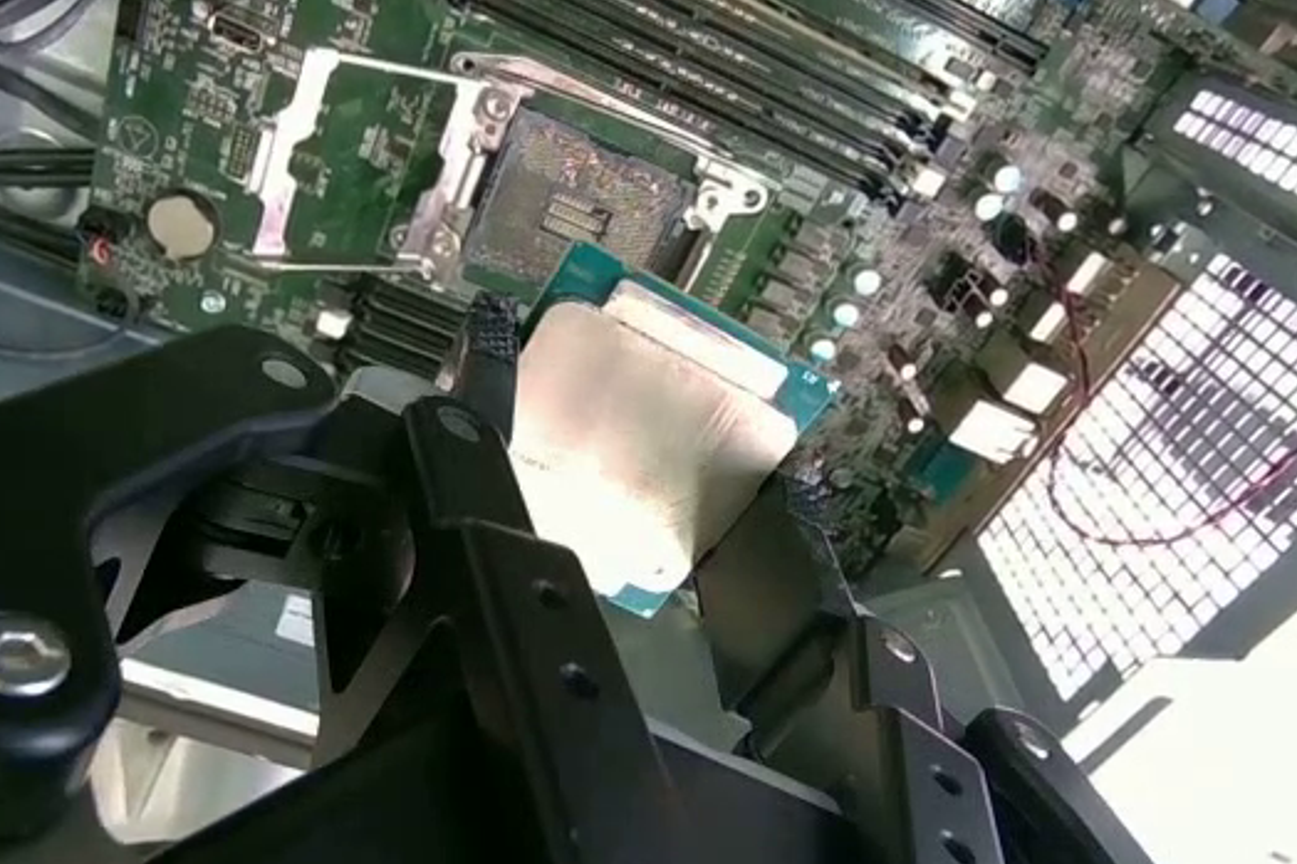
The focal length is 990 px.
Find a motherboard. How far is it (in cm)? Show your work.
Position in the image: (852, 127)
Opposite edges: (90, 243), (1122, 243)
Apparent size = 1122 − 90 = 1032 px
Real size ≈ 32.0 cm
Distance = focal length × real size / apparent size = 990 × 32.0 / 1032 = 30.7 cm
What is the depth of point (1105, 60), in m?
0.28
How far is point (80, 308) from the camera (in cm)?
32.4
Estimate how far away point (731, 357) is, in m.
0.14
